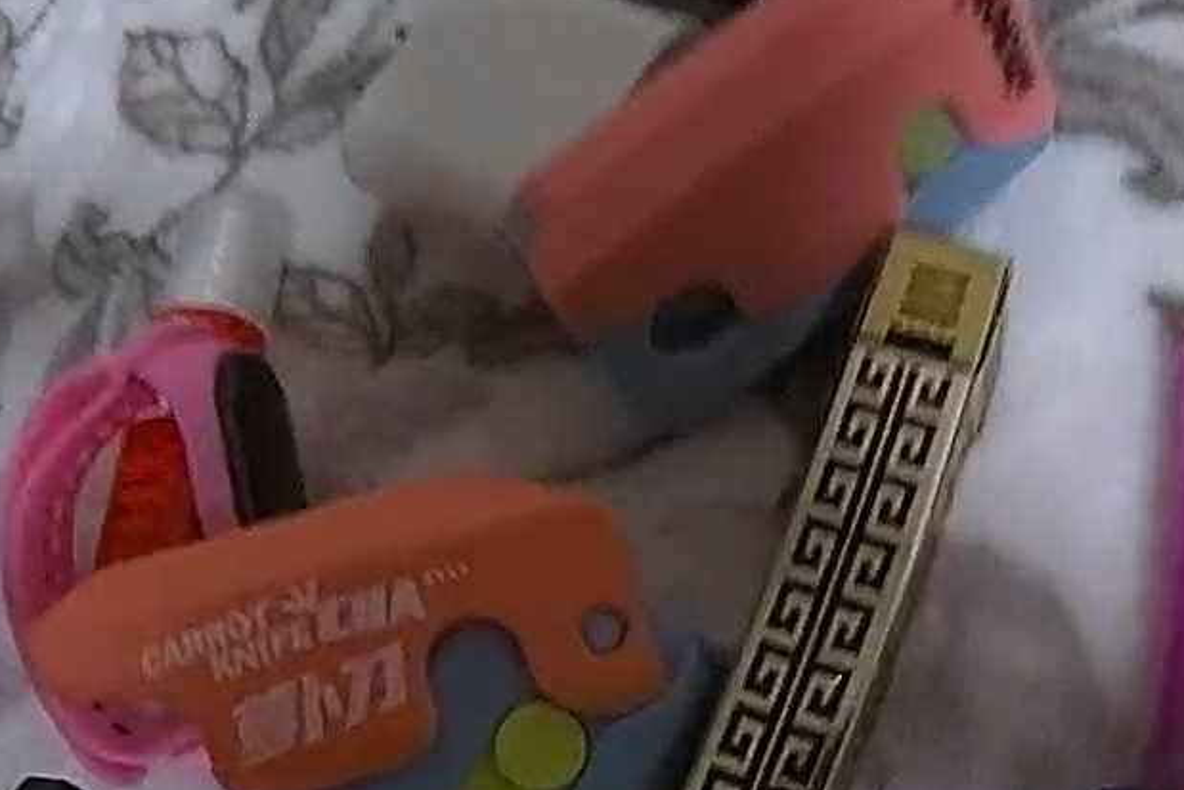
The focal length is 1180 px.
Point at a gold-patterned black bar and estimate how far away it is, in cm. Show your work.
Position in the image: (840, 574)
Opposite edges: (781, 548), (916, 598)
Apparent size = √((916 - 781)² + (598 - 548)²) = 144 px
Actual size ≈ 1.6 cm
Distance from the camera = focal length · actual size / apparent size = 1180 · 1.6 / 144 = 13.1 cm
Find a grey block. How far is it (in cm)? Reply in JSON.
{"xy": [494, 77], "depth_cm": 16.0}
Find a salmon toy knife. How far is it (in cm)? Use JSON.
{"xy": [762, 155], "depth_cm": 13.0}
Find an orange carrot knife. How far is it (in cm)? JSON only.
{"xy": [358, 632], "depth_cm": 12.7}
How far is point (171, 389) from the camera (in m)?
0.151
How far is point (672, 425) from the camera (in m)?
0.161
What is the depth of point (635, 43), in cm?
15.2
